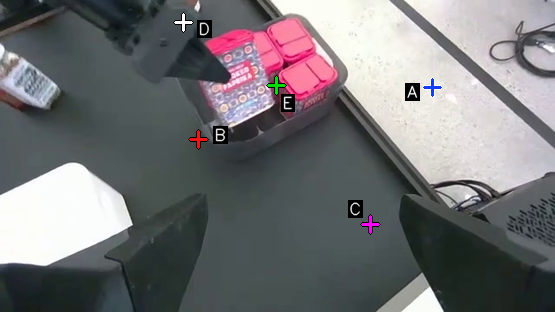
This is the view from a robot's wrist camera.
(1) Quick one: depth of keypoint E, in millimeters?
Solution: 374
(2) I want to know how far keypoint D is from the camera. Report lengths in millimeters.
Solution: 176
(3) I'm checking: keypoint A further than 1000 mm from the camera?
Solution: Yep
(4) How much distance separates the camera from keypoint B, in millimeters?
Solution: 416
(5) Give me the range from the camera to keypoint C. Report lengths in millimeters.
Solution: 363
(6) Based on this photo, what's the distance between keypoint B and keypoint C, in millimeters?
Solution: 270
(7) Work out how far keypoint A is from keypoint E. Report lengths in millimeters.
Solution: 1322
